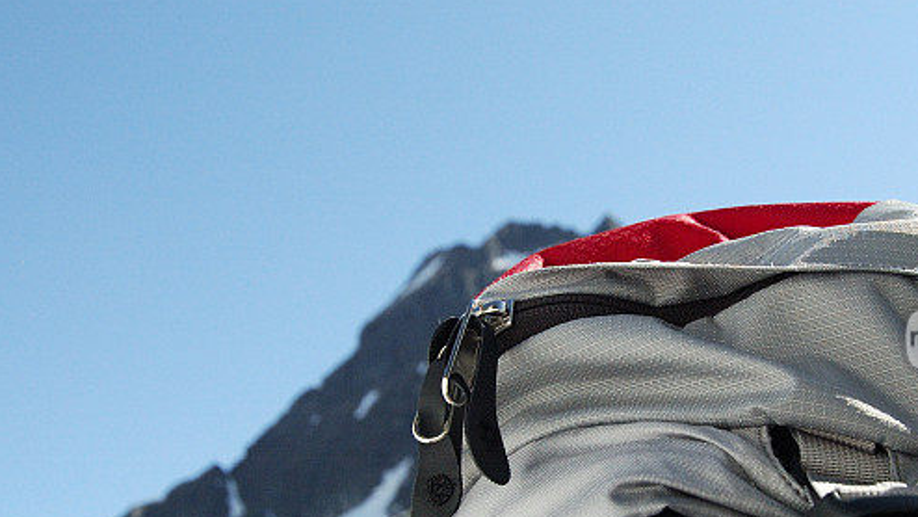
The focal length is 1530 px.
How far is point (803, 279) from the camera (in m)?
0.63
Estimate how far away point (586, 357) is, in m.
0.62
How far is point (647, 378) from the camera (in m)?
0.61
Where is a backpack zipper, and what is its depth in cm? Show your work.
Pixel: (478, 380)
Edges: (415, 439), (783, 272)
Span in the image = √((783 - 415)² + (439 - 272)²) = 404 px
True span ≈ 16.2 cm
Distance = focal length · true span / span in the image = 1530 · 16.2 / 404 = 61.4 cm
